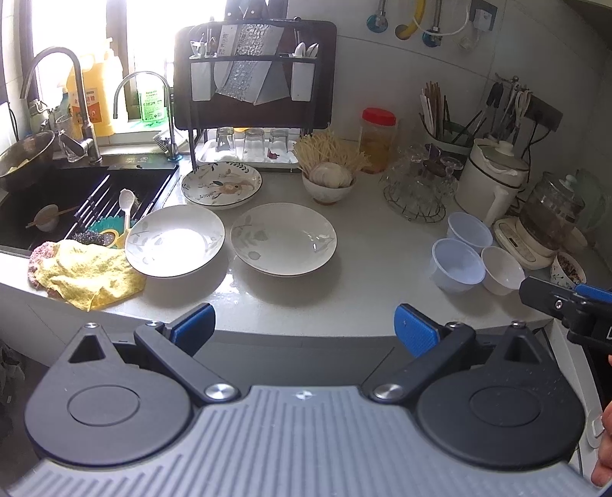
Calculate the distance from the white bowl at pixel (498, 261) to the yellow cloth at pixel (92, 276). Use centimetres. 81.3 centimetres.
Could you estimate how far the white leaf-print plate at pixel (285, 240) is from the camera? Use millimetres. 526 millimetres.
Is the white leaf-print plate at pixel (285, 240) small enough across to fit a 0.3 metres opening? Yes.
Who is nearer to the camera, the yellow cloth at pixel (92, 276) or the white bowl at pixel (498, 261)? The yellow cloth.
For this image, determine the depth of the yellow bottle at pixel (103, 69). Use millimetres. 590 millimetres.
